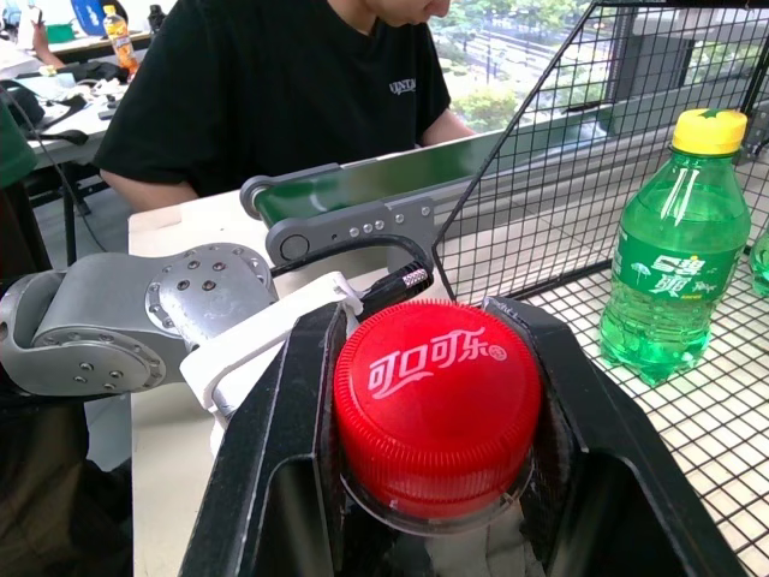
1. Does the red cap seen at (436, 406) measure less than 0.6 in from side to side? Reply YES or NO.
NO
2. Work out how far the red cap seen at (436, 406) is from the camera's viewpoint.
Somewhere near 66 mm.
